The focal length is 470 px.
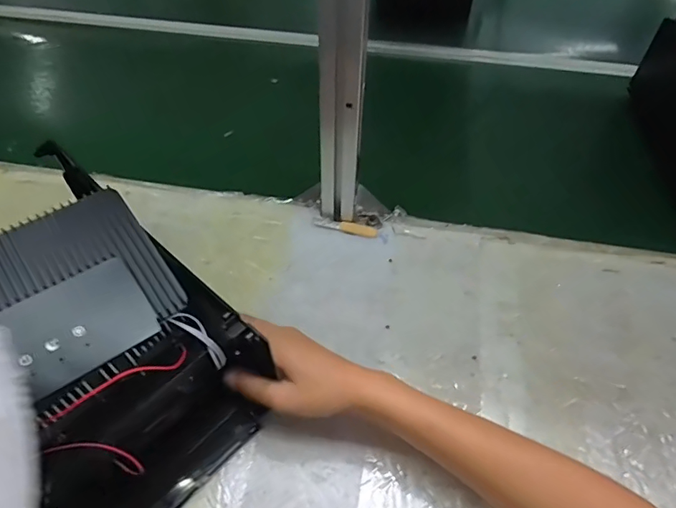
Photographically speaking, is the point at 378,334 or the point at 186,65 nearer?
the point at 378,334

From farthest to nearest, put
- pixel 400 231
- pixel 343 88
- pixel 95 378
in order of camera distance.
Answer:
pixel 400 231
pixel 343 88
pixel 95 378

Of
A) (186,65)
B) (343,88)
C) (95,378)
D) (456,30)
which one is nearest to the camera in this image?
(95,378)

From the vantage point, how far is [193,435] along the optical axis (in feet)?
1.42

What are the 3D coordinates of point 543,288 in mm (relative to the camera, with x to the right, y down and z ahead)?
(235, 39, 544)

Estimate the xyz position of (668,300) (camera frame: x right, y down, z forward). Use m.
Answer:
(0.370, 0.053, 0.534)

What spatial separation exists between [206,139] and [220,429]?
580 millimetres

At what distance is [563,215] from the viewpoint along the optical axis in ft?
2.73

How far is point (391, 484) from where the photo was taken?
419mm

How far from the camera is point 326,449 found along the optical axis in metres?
0.43

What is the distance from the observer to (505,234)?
0.60 metres

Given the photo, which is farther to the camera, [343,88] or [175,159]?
[175,159]

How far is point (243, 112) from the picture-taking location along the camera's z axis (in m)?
0.85

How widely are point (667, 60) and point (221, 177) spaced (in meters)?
0.73

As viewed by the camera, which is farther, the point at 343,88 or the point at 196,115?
the point at 196,115

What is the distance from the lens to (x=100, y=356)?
332mm

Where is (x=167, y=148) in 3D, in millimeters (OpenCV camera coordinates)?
(-312, -192, 860)

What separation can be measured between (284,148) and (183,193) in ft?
0.90

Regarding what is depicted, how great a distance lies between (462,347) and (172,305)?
303 millimetres

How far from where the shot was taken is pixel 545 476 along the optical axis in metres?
0.35

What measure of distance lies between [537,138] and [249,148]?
51.8cm

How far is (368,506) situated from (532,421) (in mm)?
180

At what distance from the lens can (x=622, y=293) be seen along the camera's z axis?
538 mm
